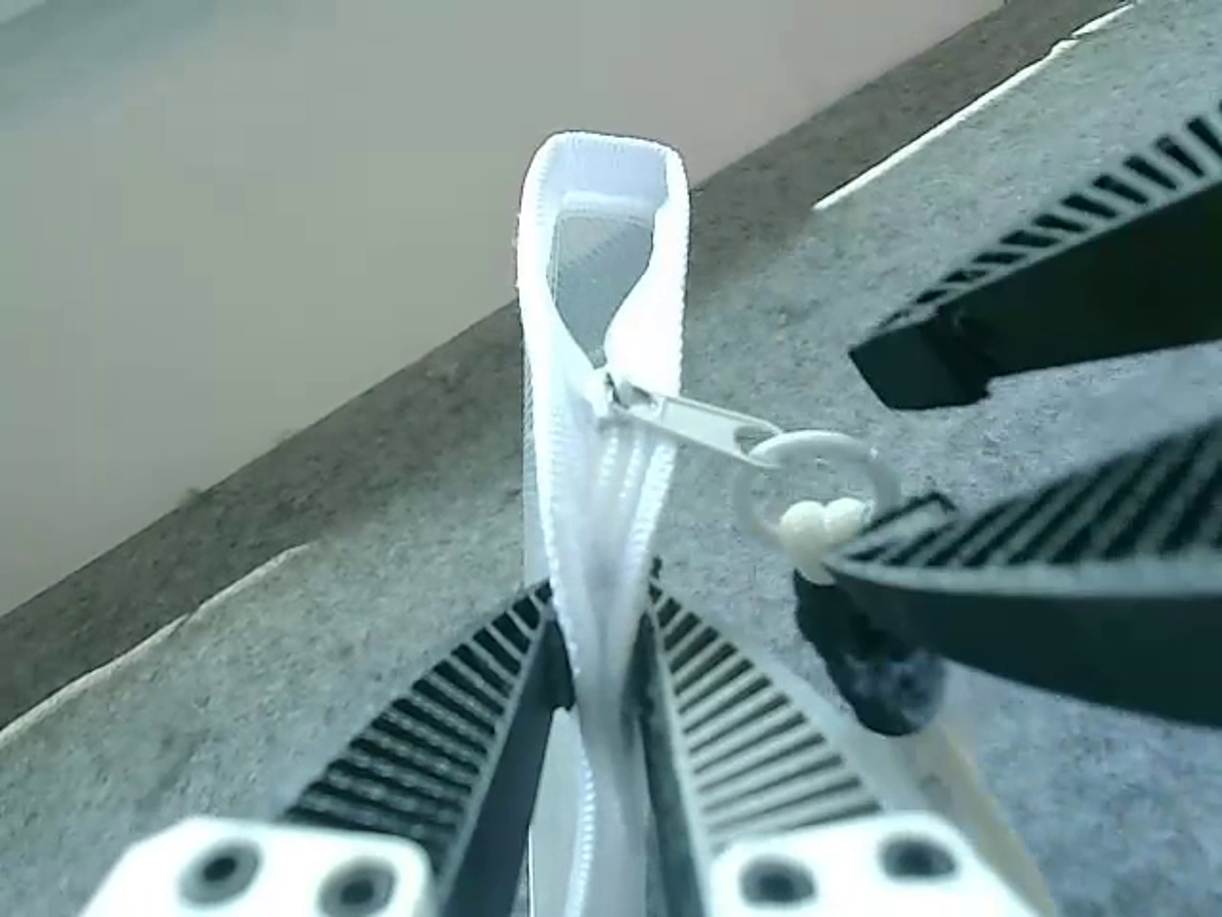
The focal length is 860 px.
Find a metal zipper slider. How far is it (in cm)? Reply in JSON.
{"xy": [722, 430], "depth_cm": 11.6}
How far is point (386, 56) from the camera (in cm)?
43.0
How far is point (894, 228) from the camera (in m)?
0.461
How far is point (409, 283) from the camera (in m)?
0.491
